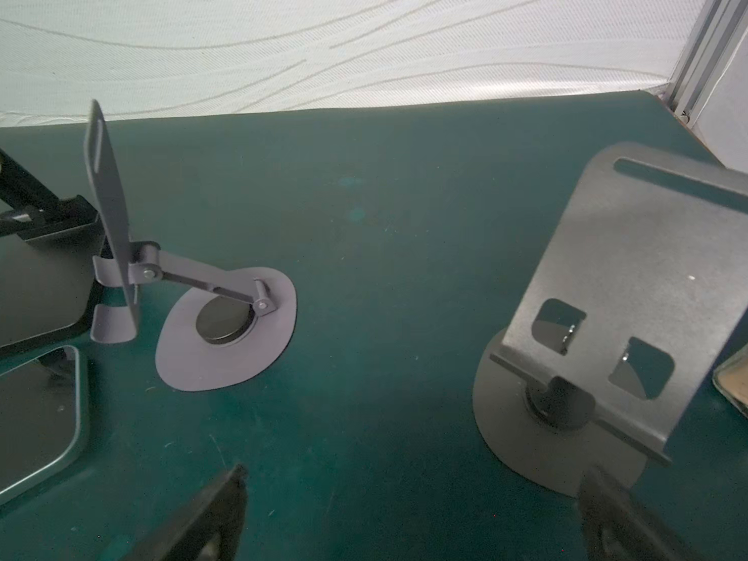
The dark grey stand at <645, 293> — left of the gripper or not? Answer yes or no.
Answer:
No
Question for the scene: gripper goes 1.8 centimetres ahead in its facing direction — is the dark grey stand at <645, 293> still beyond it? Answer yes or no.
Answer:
Yes
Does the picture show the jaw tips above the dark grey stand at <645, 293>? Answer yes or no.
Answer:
No
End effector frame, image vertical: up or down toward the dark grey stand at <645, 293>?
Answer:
Up
